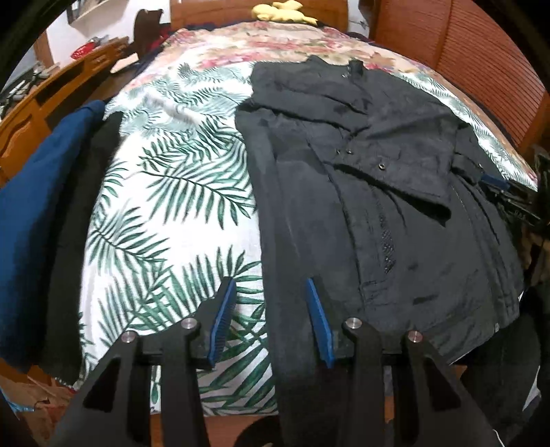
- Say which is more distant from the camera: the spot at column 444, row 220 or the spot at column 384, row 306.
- the spot at column 444, row 220
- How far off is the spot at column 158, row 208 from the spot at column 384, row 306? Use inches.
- 8.2 in
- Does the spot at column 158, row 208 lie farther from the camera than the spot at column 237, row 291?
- yes
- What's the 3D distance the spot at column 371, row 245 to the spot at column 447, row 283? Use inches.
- 3.3 in
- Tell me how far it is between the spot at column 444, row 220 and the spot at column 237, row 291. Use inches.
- 7.8 in
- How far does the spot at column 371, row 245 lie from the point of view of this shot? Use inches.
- 5.6 in
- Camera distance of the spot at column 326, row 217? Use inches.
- 6.0 in
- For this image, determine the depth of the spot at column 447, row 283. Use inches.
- 5.0 in
